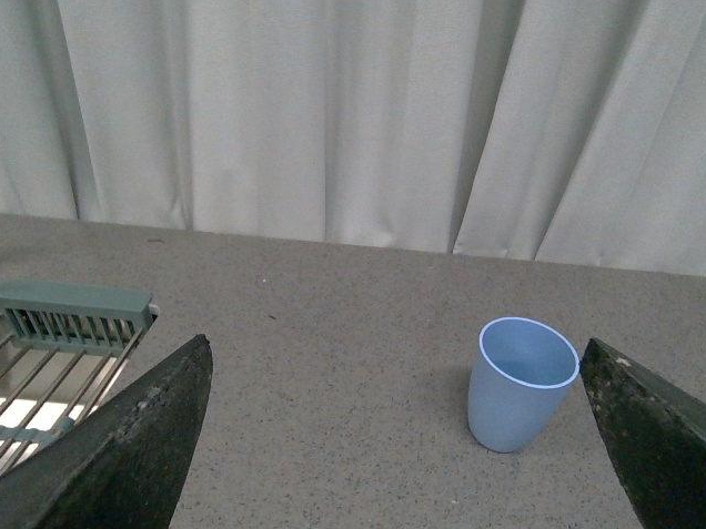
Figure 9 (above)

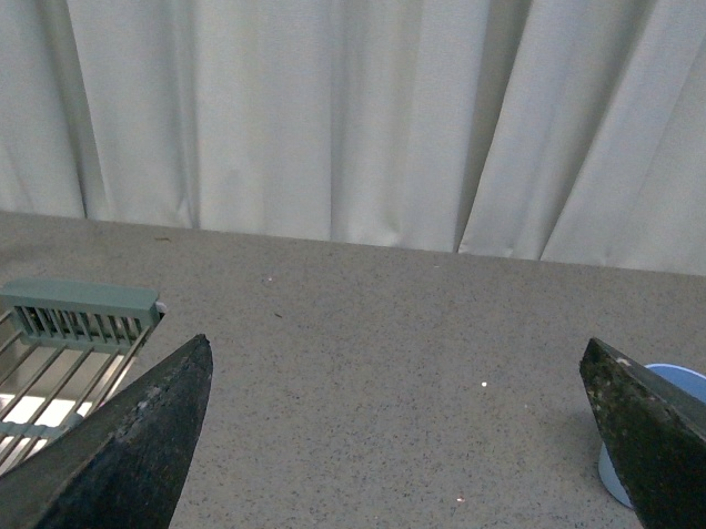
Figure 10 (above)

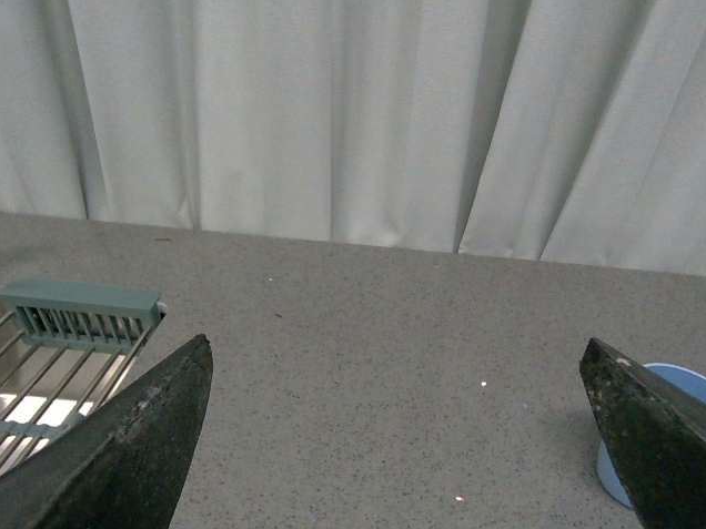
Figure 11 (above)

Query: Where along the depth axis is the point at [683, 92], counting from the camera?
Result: 21.1 inches
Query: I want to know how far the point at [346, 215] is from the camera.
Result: 26.5 inches
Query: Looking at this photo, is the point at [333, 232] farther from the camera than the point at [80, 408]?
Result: Yep
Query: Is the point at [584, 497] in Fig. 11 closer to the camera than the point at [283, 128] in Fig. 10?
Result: Yep
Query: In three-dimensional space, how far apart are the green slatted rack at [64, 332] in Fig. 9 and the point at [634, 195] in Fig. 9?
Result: 29.5 inches
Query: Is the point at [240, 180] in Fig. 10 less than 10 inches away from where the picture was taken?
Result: Nope
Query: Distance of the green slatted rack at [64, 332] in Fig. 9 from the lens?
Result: 19.7 inches
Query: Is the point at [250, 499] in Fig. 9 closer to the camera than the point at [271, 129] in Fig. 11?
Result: Yep
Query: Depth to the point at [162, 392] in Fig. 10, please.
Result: 3.0 inches
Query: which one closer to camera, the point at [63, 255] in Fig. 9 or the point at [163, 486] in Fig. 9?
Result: The point at [163, 486] in Fig. 9
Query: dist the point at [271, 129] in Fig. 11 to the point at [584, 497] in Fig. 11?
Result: 21.2 inches
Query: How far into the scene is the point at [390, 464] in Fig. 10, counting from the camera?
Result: 14.8 inches
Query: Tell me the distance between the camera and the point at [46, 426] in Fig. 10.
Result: 16.5 inches
